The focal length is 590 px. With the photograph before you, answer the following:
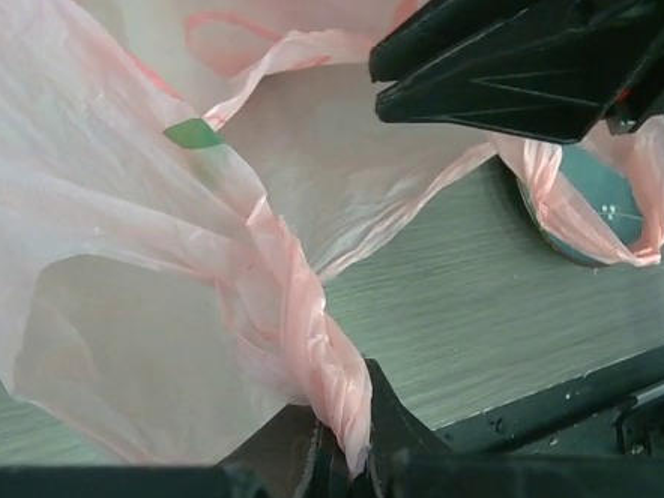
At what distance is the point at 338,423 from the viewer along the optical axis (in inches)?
3.71

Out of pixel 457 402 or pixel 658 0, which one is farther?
pixel 457 402

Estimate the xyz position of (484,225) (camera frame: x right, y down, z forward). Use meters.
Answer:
(0.130, -0.020, 0.500)

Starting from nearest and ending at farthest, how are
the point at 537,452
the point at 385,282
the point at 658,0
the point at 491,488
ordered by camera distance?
the point at 491,488
the point at 658,0
the point at 385,282
the point at 537,452

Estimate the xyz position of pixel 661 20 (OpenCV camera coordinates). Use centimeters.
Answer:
(9.8, -6.8, 17.5)

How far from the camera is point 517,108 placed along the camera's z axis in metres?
0.23

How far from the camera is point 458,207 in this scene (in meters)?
0.49

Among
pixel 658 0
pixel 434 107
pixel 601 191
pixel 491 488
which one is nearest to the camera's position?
pixel 491 488

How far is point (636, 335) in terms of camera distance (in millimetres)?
595

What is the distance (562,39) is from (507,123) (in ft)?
0.15

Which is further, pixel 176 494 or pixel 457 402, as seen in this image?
pixel 457 402

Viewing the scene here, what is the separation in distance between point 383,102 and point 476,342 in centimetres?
31.1

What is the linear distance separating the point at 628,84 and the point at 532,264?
0.33 m

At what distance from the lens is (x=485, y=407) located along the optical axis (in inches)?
19.08

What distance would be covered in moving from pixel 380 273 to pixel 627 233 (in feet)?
0.92

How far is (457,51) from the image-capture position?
208 mm

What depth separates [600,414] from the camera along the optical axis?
0.56 meters

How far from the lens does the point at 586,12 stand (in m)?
0.18

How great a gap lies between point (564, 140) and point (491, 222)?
0.920 feet

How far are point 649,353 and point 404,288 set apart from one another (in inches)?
13.13

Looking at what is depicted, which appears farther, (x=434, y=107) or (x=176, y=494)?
(x=434, y=107)

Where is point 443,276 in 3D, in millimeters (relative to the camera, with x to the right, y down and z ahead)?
(90, 23, 473)

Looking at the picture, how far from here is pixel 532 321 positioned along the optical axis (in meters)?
0.52
